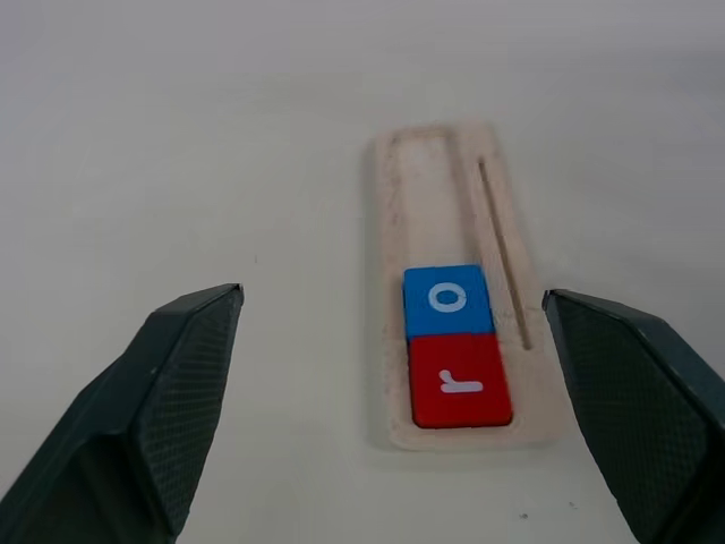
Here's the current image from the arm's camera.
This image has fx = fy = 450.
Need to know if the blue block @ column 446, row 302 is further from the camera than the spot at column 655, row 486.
Yes
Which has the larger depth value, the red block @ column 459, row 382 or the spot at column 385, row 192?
The spot at column 385, row 192 is more distant.
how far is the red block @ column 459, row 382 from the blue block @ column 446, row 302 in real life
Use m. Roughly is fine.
Around 0.03 meters, point to point.
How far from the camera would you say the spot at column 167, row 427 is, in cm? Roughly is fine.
Maybe 6 centimeters.
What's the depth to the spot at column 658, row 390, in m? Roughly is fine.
That's 0.06 meters.
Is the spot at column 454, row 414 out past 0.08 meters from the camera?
Yes
